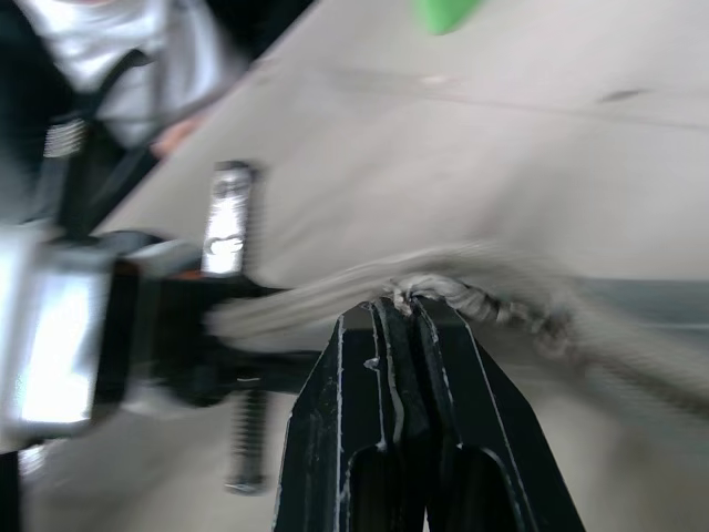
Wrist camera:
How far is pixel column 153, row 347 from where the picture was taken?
112 mm

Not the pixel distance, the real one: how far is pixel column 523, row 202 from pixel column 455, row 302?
134 mm

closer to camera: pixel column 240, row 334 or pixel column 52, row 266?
pixel column 52, row 266

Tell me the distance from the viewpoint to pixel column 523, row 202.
209 mm

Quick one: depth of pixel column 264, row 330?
125 mm

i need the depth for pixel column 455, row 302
96 mm

